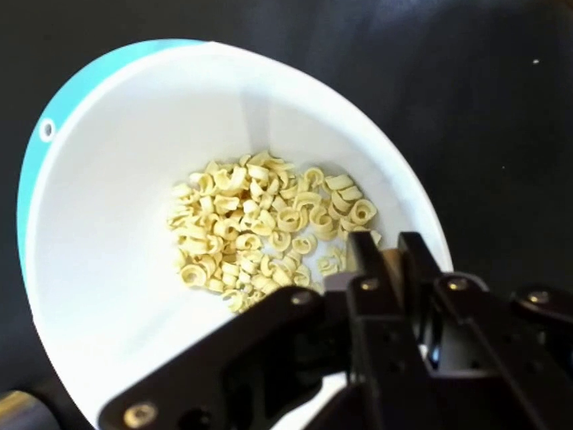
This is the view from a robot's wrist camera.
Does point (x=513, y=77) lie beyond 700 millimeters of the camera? no
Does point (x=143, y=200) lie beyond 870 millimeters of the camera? no
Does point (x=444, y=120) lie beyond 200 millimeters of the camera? yes
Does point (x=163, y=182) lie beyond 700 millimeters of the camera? no
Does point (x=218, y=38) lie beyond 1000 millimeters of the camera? no
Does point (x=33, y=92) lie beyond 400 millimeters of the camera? yes
